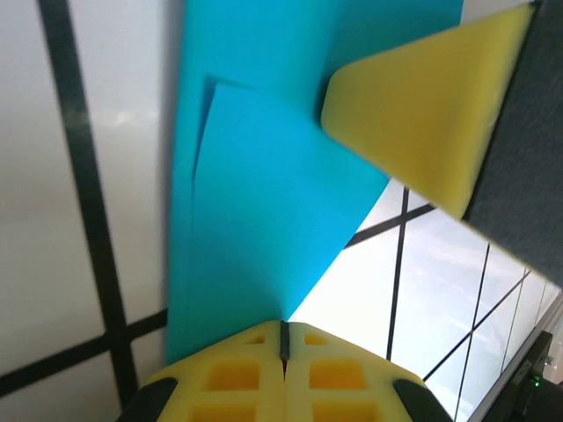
* **the surface at [537, 242] distance from viewpoint:** 6.0 centimetres
* **lens-to-surface at [49, 165] distance:** 5.3 centimetres
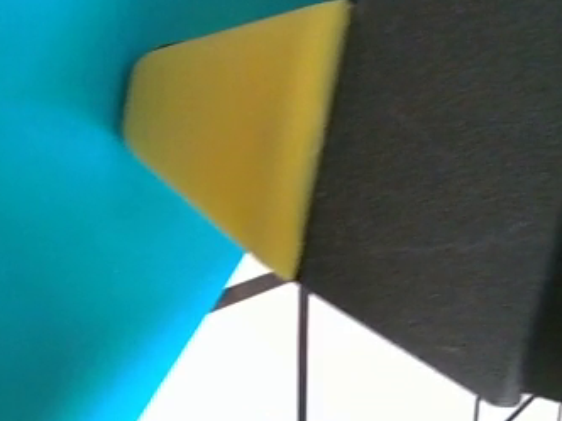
* **the surface at [396, 185] distance from viewpoint:** 8.2 centimetres
* **lens-to-surface at [349, 229] distance:** 8.3 centimetres
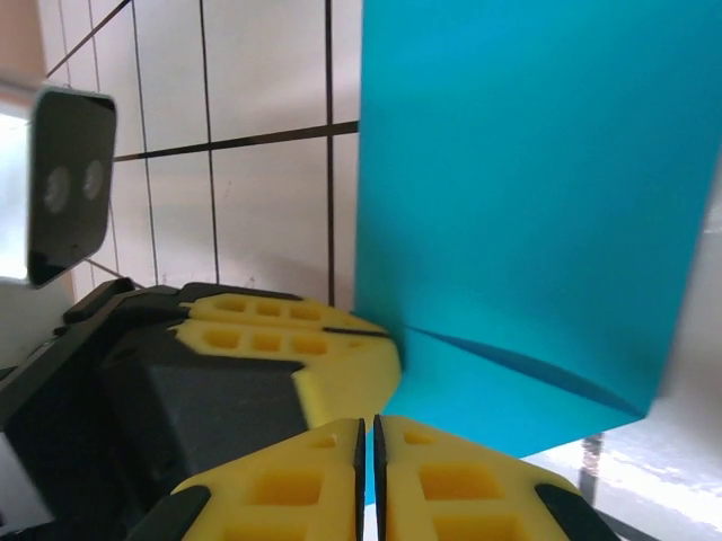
* **the surface at [452, 353] distance from viewpoint:** 13.6 centimetres
* **lens-to-surface at [298, 457] distance:** 7.2 centimetres
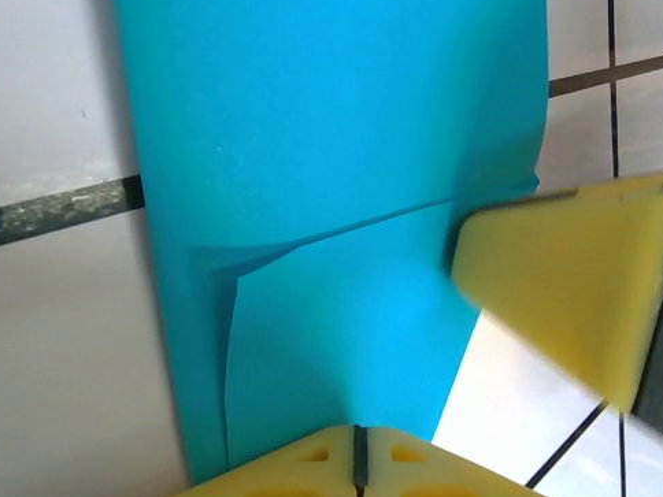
* **the surface at [367, 185] distance from viewpoint:** 9.2 centimetres
* **lens-to-surface at [551, 130] distance:** 13.1 centimetres
